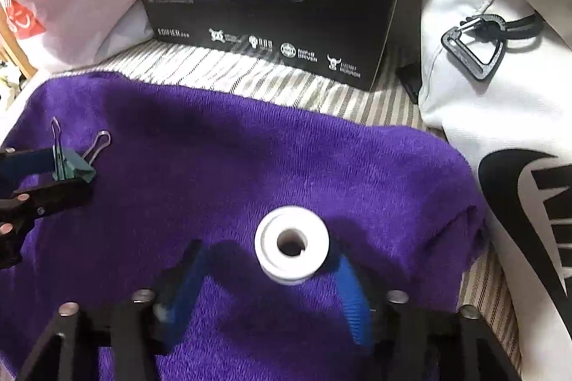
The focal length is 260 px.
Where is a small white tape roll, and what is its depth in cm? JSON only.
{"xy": [291, 238], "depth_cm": 10.5}
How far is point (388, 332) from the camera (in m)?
0.062
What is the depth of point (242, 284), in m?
0.119
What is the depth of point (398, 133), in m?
0.114
